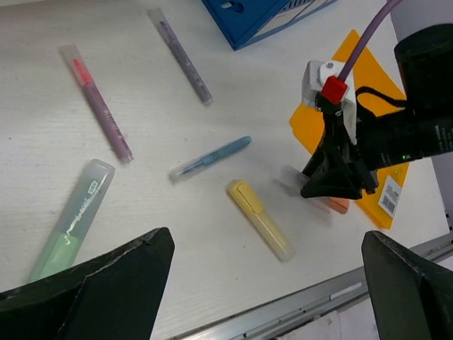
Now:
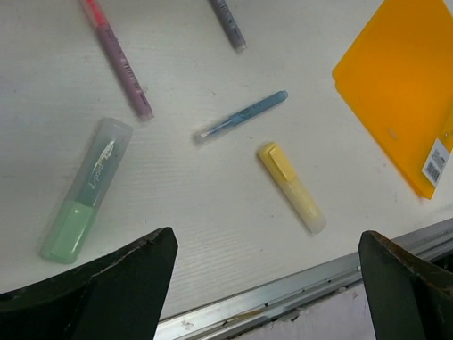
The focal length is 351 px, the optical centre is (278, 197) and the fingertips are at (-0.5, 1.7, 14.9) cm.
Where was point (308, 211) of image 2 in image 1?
[277, 242]
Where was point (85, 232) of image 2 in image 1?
[70, 260]
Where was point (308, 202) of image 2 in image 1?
[277, 233]
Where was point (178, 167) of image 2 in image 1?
[156, 202]
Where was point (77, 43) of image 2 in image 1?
[65, 98]
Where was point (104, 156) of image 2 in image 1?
[89, 192]
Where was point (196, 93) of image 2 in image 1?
[170, 139]
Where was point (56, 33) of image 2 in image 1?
[48, 90]
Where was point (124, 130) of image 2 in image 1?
[107, 169]
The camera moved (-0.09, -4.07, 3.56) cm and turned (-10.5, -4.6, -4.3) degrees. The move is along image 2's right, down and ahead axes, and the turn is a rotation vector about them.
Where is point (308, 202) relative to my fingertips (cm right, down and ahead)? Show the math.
In image 1: (277, 233)
Lens distortion: small
Corrected for the turn = (277, 233) rotated by (10.5, 4.6, 4.3) degrees = (305, 169)
Disparity in y = 169 - 202 = -33 px
Pixels from centre = 169 - 197 = -28 px
Depth = (focal length × move down - pixels from centre × move ahead) / disparity = (351 × (-4.07) - (-28) × 3.56) / (-33) = (-1428.57 - (-99.68)) / (-33) = -1328.89 / (-33) = 40.3 cm
Right of the camera = (x - centre x) × depth / focal length = (308 - 278) × 40.3 / 351 = 3.4 cm
Down from the camera = (y - centre y) × depth / focal length = (202 - 197) × 40.3 / 351 = 0.6 cm
Offset = (right, down, depth) - fingertips = (3.4, 0.6, 40.3) - (-0.5, 1.7, 14.9) = (3.9, -1.1, 25.4) cm
Would the fingertips close on that exact spot? no
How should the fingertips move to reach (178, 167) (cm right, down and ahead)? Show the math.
In image 1: (156, 202)
Lens distortion: small
Corrected for the turn = (156, 202) rotated by (10.5, 4.6, 4.3) degrees = (187, 130)
Disparity in y = 130 - 167 = -37 px
Pixels from centre = 130 - 197 = -67 px
Depth = (focal length × move down - pixels from centre × move ahead) / disparity = (351 × (-4.07) - (-67) × 3.56) / (-37) = (-1428.57 - (-238.52)) / (-37) = -1190.05 / (-37) = 32.2 cm
Right of the camera = (x - centre x) × depth / focal length = (178 - 278) × 32.2 / 351 = -9.2 cm
Down from the camera = (y - centre y) × depth / focal length = (167 - 197) × 32.2 / 351 = -2.8 cm
Offset = (right, down, depth) - fingertips = (-9.2, -2.8, 32.2) - (-0.5, 1.7, 14.9) = (-8.7, -4.5, 17.3) cm
Would the fingertips close on that exact spot? no
